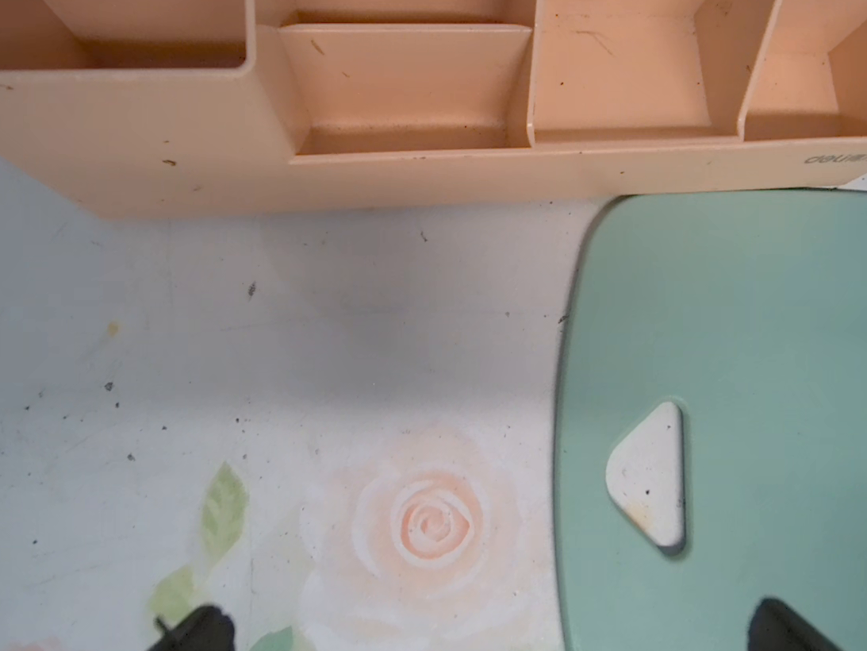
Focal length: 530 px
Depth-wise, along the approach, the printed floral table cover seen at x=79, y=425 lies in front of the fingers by 0.09 meters.
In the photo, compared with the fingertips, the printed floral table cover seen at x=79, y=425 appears higher.
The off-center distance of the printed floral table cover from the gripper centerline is 0.15 meters to the left.
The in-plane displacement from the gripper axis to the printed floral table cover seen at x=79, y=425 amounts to 0.15 meters to the left and 0.04 meters down.
